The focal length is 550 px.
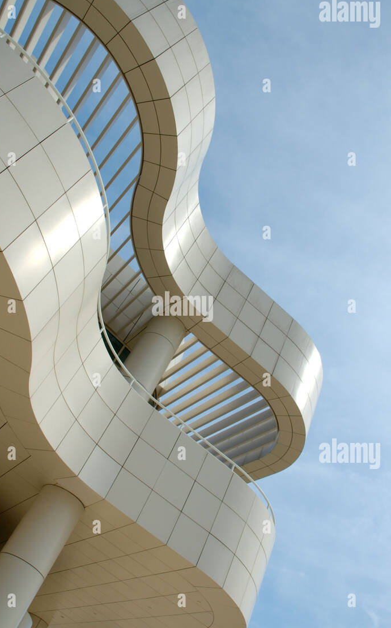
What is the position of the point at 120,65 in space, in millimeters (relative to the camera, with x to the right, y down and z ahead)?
(-1923, -6353, 14185)

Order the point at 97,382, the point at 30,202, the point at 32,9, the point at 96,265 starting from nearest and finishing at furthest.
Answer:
the point at 30,202, the point at 96,265, the point at 97,382, the point at 32,9

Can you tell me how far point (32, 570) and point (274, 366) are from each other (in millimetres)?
10806

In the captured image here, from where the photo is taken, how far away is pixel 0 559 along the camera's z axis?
10.6 m

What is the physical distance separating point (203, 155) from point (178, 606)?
42.3ft

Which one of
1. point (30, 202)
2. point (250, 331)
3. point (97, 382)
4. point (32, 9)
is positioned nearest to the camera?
point (30, 202)

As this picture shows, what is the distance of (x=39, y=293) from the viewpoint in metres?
8.38

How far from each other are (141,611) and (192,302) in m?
9.38

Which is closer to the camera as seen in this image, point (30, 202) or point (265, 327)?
point (30, 202)

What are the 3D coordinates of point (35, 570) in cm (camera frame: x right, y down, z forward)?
(-316, 507, 1056)

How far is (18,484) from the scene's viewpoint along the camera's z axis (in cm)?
1212

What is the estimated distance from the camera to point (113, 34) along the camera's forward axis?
13.9m

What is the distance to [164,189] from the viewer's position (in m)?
15.8

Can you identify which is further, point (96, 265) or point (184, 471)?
point (184, 471)

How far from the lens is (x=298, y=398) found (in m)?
19.2

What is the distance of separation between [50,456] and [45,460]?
0.97 ft

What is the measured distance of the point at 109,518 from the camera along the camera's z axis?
11.6 meters

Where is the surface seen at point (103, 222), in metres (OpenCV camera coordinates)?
(-1.63, -1.62, 9.71)

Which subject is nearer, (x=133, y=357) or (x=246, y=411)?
(x=133, y=357)

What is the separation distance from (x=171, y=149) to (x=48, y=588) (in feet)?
43.1

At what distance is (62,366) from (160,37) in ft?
29.4

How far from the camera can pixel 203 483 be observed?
12610 millimetres

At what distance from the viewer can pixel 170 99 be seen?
14232 millimetres
